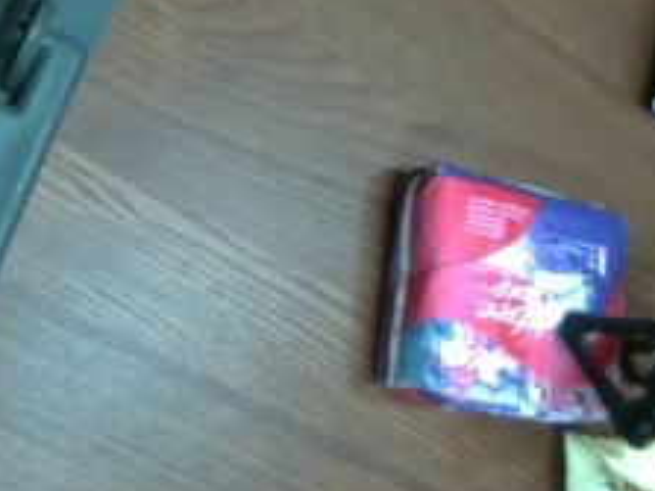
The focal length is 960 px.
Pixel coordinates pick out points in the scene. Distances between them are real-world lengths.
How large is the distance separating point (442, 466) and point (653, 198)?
0.762 feet

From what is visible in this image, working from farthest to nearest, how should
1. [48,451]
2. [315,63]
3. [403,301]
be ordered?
1. [315,63]
2. [403,301]
3. [48,451]

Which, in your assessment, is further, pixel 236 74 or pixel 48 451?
pixel 236 74

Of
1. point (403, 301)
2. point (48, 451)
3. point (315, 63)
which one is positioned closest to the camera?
point (48, 451)

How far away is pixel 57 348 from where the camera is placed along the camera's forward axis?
18.08 inches

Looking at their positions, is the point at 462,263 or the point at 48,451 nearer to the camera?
the point at 48,451

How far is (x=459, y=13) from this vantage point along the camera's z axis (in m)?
0.576

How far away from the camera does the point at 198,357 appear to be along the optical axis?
490mm

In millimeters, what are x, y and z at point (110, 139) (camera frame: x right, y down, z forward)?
(-110, -53, 478)

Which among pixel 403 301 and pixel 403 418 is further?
pixel 403 418

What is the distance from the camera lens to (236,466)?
0.496 metres

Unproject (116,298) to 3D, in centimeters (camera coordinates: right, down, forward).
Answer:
(-10.6, 2.6, 47.3)

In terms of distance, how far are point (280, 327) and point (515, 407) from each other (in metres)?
0.130

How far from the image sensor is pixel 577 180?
607 millimetres

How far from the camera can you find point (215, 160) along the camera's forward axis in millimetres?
502

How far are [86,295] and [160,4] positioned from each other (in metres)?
0.156

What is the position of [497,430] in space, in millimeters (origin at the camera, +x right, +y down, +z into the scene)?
(100, 109, 567)

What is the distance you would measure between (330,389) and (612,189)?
0.773 feet

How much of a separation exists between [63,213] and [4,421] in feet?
0.339

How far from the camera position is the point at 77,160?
47.0cm

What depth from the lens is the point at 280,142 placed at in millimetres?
518

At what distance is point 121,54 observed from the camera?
0.484 m

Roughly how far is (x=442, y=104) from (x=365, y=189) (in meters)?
0.075
